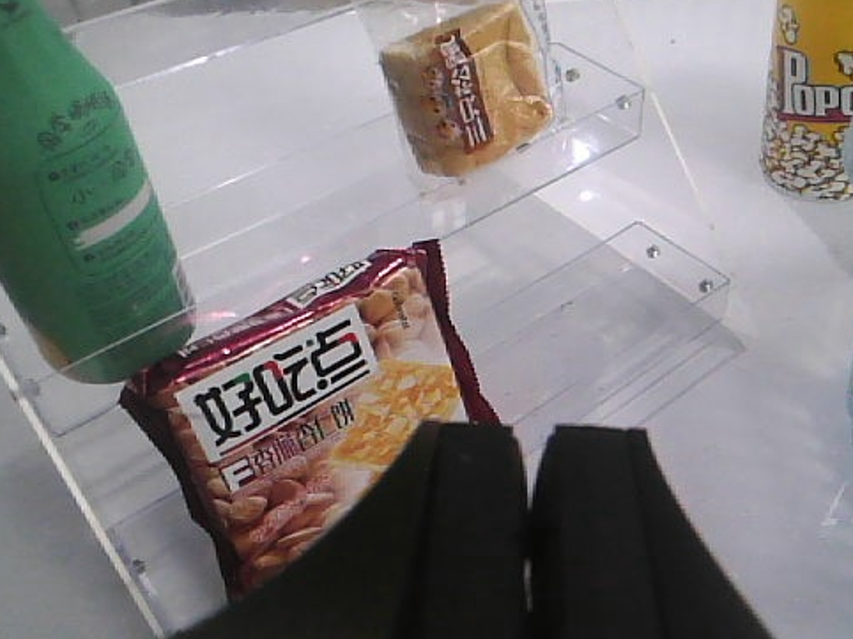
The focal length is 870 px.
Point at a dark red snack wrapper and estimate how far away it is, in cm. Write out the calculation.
Pixel: (278, 416)
Opposite edges: (183, 487), (456, 333)
Size in pixels = sqrt((456 - 183)^2 + (487 - 333)^2) = 313 px
Physical size: about 13.5 cm
Depth = focal length * physical size / size in pixels = 870 * 13.5 / 313 = 37.5 cm
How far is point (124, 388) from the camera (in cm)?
34.4
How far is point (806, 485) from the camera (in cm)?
44.7
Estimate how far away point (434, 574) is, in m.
0.084
